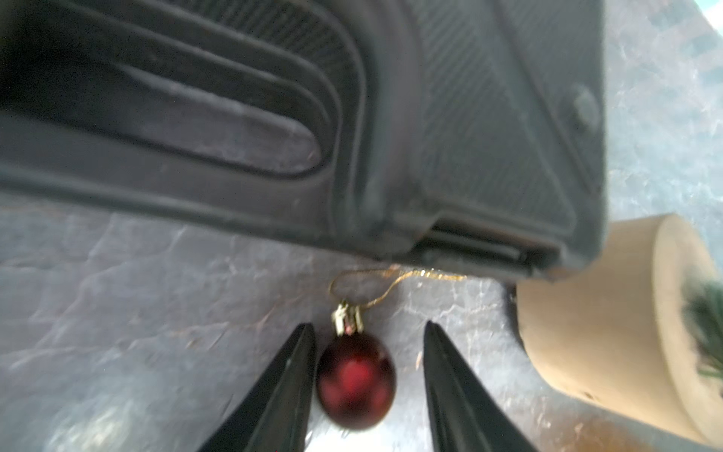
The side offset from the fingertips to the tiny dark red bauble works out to 3 millimeters left.
